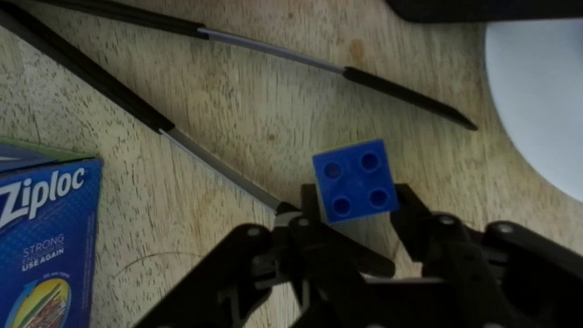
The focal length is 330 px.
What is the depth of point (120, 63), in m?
0.197
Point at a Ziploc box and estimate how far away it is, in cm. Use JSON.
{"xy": [50, 246], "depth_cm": 17.3}
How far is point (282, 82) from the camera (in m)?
0.185
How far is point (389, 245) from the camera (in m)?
0.187
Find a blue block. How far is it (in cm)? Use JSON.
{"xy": [358, 180], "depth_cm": 14.7}
